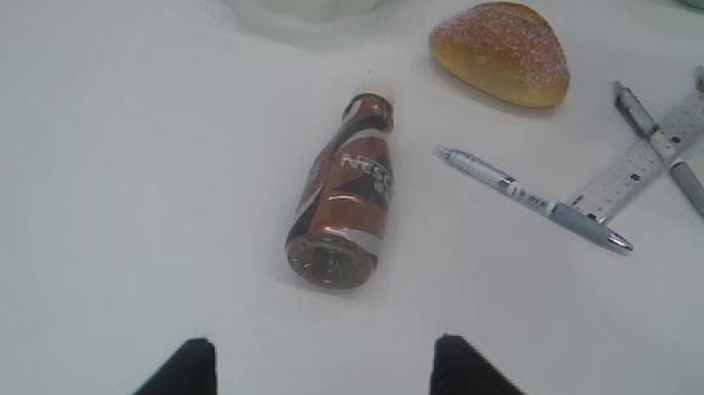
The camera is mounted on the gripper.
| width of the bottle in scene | 2 inches |
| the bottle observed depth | 14 inches |
